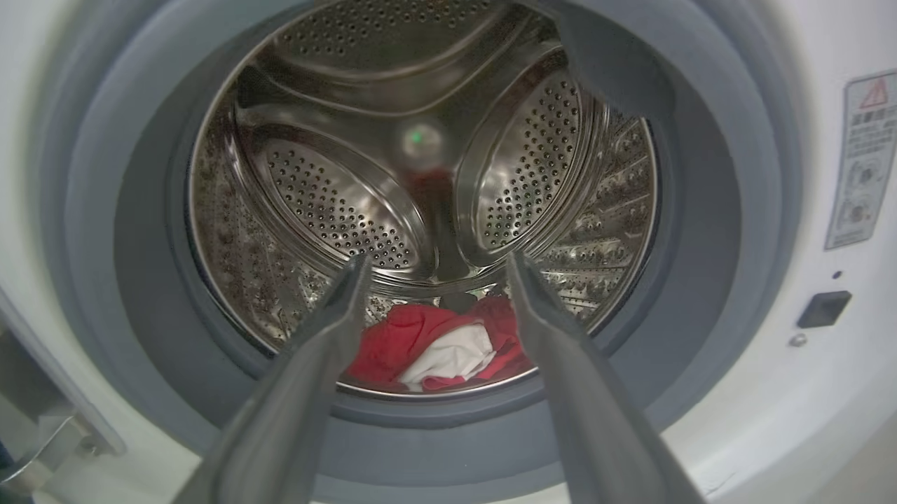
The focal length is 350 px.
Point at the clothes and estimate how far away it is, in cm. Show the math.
Location: (441, 346)
Edges: (402, 383), (490, 339)
Size in pixels = √((490 − 402)² + (383 − 339)²) = 98 px
Actual size ≈ 9.8 cm
Distance from the camera = focal length × actual size / size in pixels = 350 × 9.8 / 98 = 35.0 cm
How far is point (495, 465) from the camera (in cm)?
24.7
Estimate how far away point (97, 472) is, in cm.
20.5
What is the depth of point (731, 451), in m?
0.232
